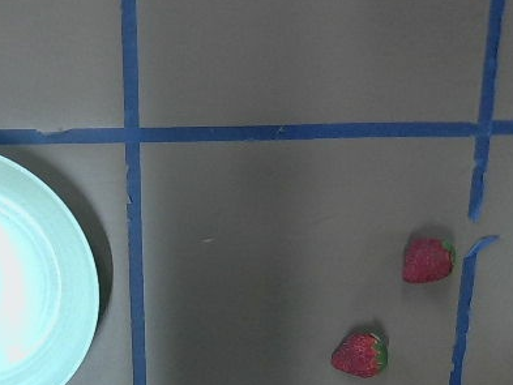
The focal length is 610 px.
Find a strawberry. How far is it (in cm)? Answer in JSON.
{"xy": [360, 356], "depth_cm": 43.1}
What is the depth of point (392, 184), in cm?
42.7
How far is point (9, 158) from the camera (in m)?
0.42
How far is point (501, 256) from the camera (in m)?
0.44
